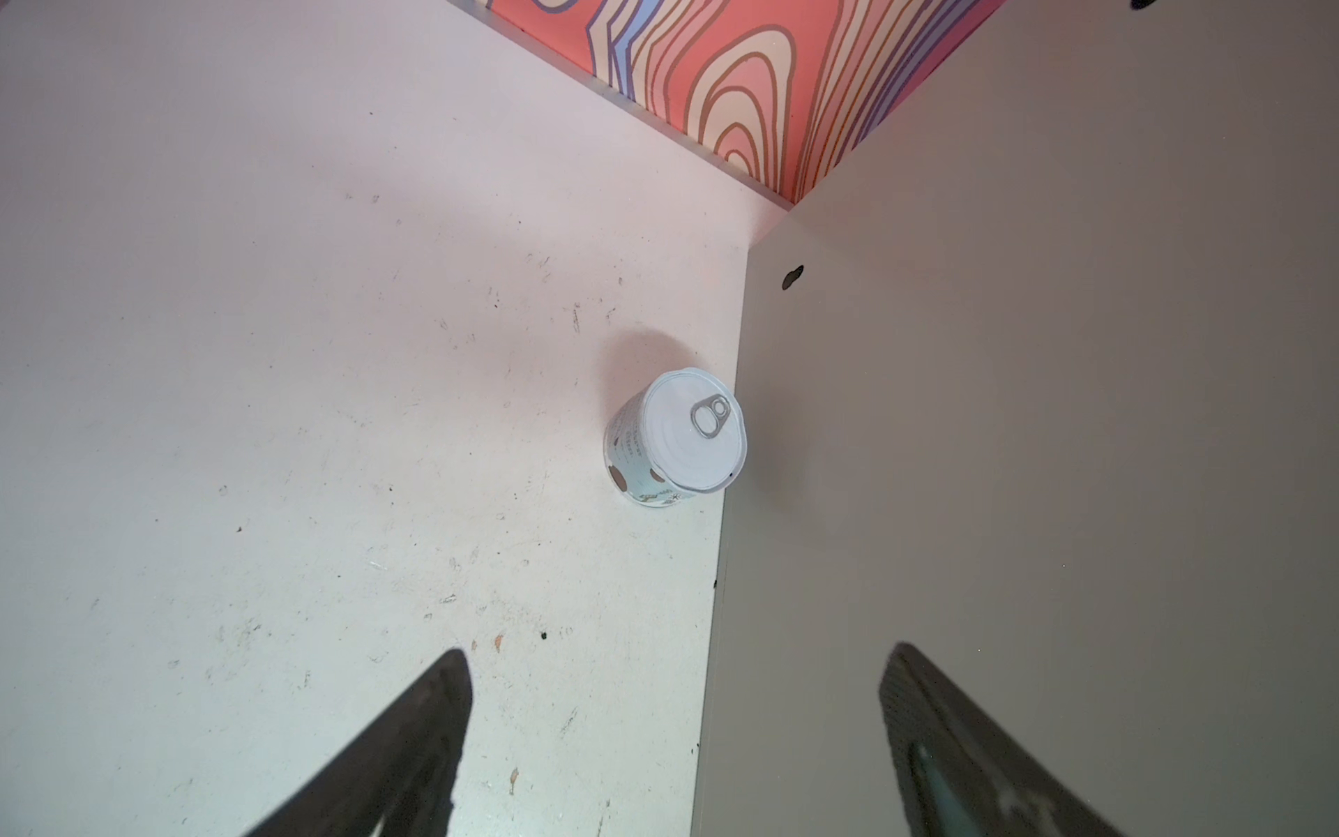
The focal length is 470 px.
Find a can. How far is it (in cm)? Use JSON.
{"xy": [676, 443], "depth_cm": 27.8}
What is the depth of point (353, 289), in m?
0.27
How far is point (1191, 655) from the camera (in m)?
0.13
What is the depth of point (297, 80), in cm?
29.0
